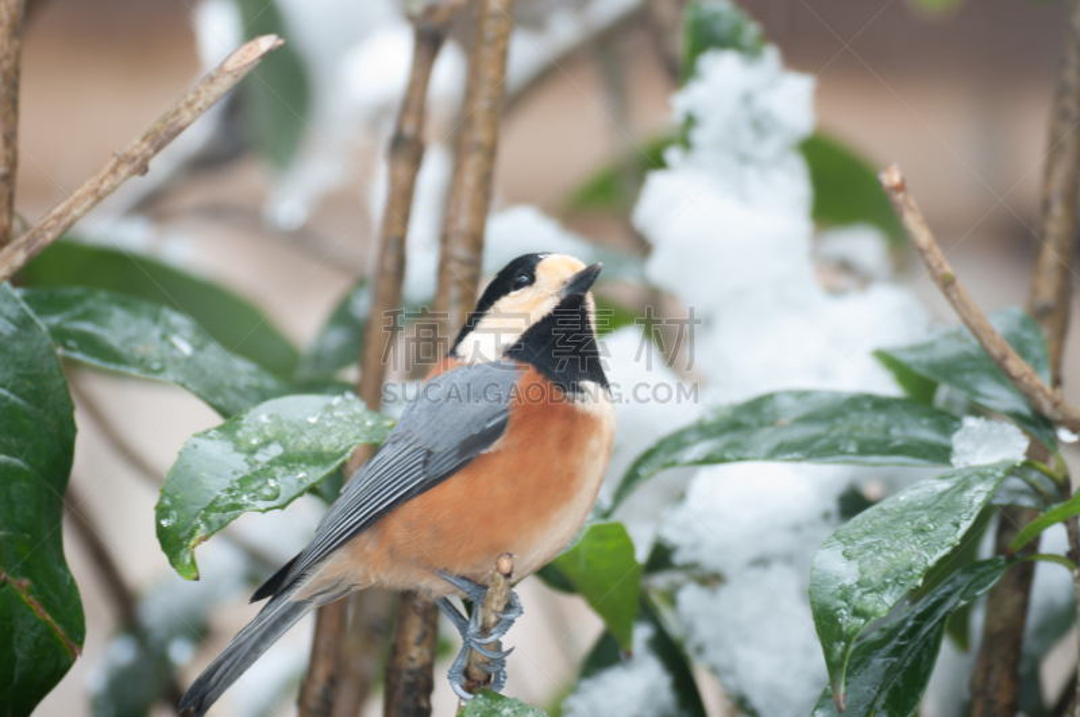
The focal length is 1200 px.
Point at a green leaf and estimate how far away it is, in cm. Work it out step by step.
Position in the image: (805, 435)
Edge pixels: (629, 467), (959, 421)
Size in the image = sqrt((959 - 629)**2 + (467 - 421)**2) = 333 px
Real size ~ 7.9 cm
Depth = focal length * real size / size in the image = 1200 * 7.9 / 333 = 28.5 cm
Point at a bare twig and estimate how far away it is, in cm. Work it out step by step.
Position in the image: (489, 619)
Edge pixels: (459, 708), (508, 552)
Size in the image = sqrt((508 - 459)**2 + (708 - 552)**2) = 164 px
Real size ~ 3.4 cm
Depth = focal length * real size / size in the image = 1200 * 3.4 / 164 = 24.9 cm
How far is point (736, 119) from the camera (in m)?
0.384
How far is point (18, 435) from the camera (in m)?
0.258
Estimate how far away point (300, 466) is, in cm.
24.5
